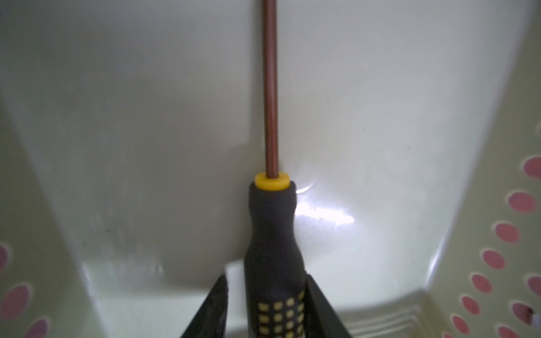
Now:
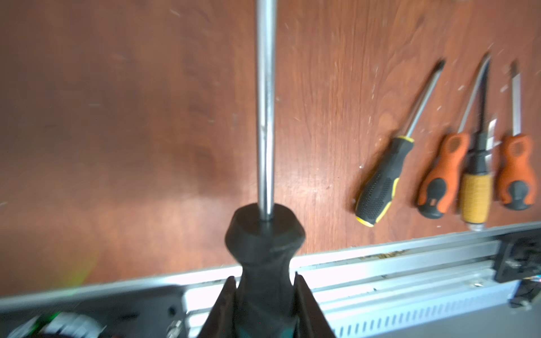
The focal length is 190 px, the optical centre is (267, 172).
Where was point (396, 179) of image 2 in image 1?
out of view
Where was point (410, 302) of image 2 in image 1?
out of view
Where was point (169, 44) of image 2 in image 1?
out of view
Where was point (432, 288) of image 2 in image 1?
out of view
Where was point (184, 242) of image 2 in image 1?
out of view
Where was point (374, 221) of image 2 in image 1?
out of view
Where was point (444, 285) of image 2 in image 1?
out of view
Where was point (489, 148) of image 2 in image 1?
out of view
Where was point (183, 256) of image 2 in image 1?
out of view
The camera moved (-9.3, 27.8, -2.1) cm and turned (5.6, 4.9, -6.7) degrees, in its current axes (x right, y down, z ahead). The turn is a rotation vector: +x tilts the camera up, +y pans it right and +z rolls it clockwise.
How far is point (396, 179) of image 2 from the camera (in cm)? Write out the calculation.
Match in image 1: out of view, so can't triangulate
Depth ≈ 17.7 cm
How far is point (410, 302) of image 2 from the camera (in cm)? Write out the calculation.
Match in image 1: out of view, so can't triangulate
Depth ≈ 25.4 cm
